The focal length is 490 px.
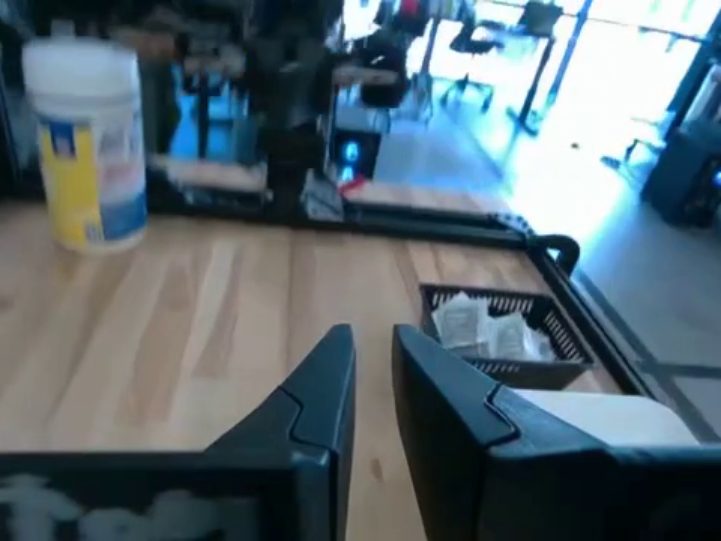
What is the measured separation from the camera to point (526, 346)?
467mm

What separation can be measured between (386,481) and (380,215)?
0.43 meters

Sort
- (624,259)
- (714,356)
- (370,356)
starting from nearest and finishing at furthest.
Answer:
(370,356) < (714,356) < (624,259)

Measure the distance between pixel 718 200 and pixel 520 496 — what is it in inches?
149.47

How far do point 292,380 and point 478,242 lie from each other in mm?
680

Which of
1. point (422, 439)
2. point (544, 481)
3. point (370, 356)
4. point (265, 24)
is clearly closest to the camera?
point (544, 481)

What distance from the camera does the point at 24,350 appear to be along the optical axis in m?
0.42

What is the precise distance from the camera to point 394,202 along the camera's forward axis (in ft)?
2.60

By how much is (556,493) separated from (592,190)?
12.636ft

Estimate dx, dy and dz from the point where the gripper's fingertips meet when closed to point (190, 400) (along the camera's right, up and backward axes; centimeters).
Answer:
(-15.1, -9.2, -30.1)

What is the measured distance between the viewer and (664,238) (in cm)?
305.6

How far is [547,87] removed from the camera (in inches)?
168.98

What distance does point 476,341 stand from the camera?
1.578 ft

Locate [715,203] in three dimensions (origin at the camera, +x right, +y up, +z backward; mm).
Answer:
(2201, 415, -3118)

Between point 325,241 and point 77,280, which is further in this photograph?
point 325,241

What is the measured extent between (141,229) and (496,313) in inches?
16.79

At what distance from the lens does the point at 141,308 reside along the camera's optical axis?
489 mm

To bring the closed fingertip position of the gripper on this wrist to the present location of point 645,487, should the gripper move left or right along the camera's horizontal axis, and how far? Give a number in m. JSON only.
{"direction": "right", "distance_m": 0.016}

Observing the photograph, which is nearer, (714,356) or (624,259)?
(714,356)

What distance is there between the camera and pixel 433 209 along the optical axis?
786mm

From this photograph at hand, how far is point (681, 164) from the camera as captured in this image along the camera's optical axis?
3131 mm

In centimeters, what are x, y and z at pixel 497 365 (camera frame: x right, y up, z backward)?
(12.6, -8.8, -45.7)

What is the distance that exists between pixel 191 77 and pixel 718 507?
421 millimetres

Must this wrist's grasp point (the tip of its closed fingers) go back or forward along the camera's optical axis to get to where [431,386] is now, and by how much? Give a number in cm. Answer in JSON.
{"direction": "back", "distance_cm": 3.2}

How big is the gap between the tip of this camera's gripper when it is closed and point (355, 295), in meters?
0.47

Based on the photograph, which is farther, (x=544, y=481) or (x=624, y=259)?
(x=624, y=259)

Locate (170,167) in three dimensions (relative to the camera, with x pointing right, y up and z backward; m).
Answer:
(-0.269, 0.145, -0.679)
